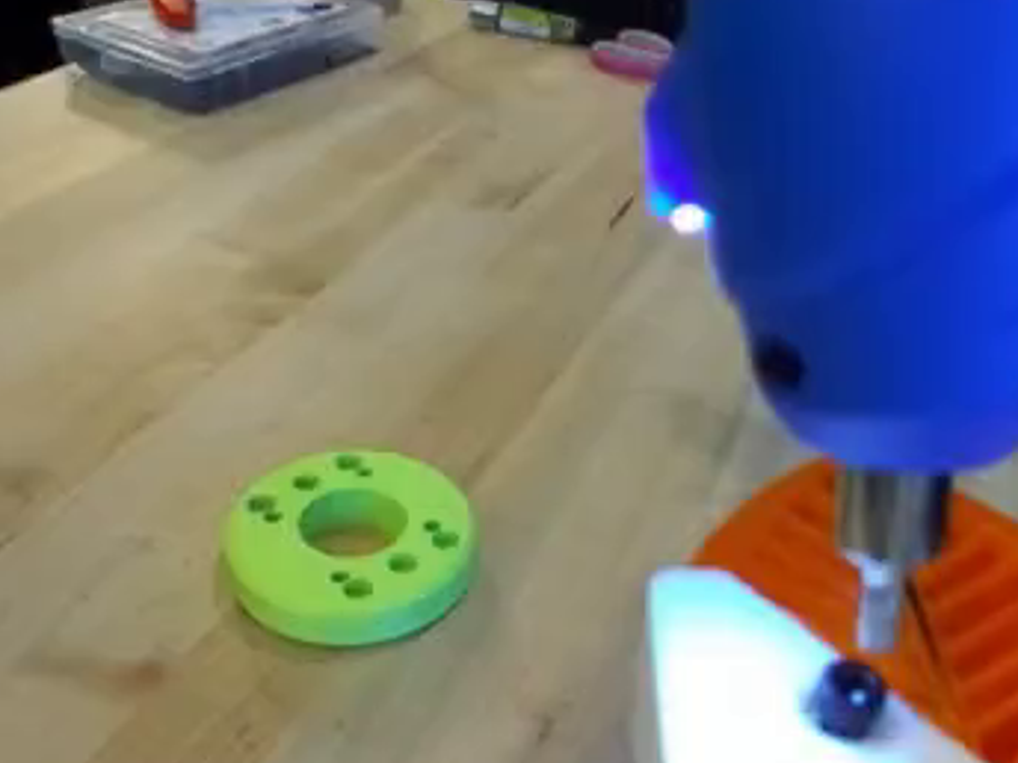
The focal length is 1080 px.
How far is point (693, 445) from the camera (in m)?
0.478
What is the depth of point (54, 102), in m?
0.705
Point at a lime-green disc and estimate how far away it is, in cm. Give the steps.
Position in the image: (350, 533)
Opposite edges: (223, 548), (474, 548)
Size in pixels = 474 − 223 = 251 px
True size ≈ 8.6 cm
Depth = focal length × true size / size in pixels = 1080 × 8.6 / 251 = 37.0 cm
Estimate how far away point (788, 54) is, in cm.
9.2
